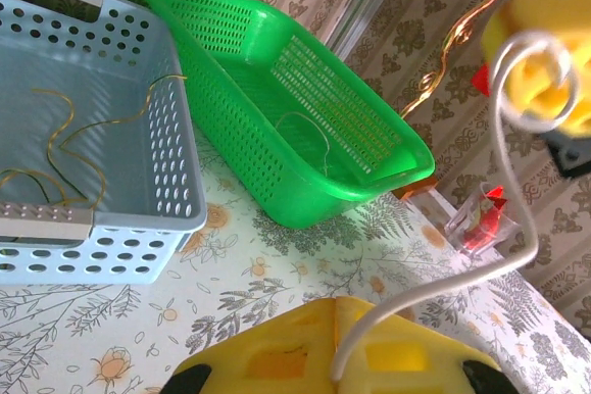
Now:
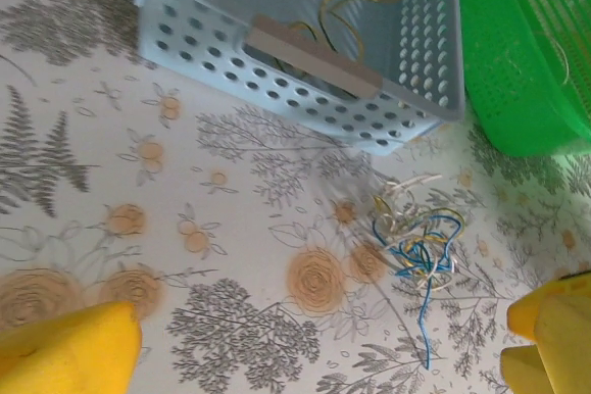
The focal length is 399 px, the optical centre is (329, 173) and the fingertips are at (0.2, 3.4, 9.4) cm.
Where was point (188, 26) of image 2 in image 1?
out of view
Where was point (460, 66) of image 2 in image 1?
[197, 171]
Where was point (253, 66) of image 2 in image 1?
out of view
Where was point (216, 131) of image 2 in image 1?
out of view
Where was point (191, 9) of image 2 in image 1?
out of view
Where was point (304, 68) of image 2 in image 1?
out of view
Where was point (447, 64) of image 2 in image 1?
[186, 172]
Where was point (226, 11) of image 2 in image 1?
out of view
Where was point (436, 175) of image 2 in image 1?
[224, 277]
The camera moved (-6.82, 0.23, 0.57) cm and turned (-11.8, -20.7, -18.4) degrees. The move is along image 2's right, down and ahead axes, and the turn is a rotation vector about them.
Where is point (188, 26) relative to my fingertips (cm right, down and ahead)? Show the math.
Match in image 1: out of view, so can't triangulate
Depth ≈ 22.0 cm
Right of the camera = (x − centre x) × depth ÷ focal length = (188 − 329) × 22.0 ÷ 399 = -7.8 cm
Down from the camera = (y − centre y) × depth ÷ focal length = (26 − 173) × 22.0 ÷ 399 = -8.1 cm
From the fingertips = (right, down, depth) − fingertips = (-7.8, -8.1, 22.0) − (0.2, 3.4, 9.4) = (-8.0, -11.5, 12.6) cm
Between the fingers? no
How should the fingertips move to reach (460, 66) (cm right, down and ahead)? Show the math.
Match in image 1: (197, 171)
Lens distortion: small
Corrected for the turn = (197, 171) rotated by (11.8, 20.7, 18.4) degrees = (363, 72)
Shift in x = 363 − 460 = -97 px
Pixels from centre = 363 − 329 = 34 px
Depth = (focal length × move right − pixels from centre × move ahead) ÷ shift = (399 × (-6.82) − 34 × 0.57) ÷ (-97) = (-2721.18 − 19.38) ÷ (-97) = -2740.56 ÷ (-97) = 28.3 cm
Right of the camera = (x − centre x) × depth ÷ focal length = (460 − 329) × 28.3 ÷ 399 = 9.3 cm
Down from the camera = (y − centre y) × depth ÷ focal length = (66 − 173) × 28.3 ÷ 399 = -7.6 cm
From the fingertips = (right, down, depth) − fingertips = (9.3, -7.6, 28.3) − (0.2, 3.4, 9.4) = (9.1, -11.0, 18.9) cm
Between the fingers? no
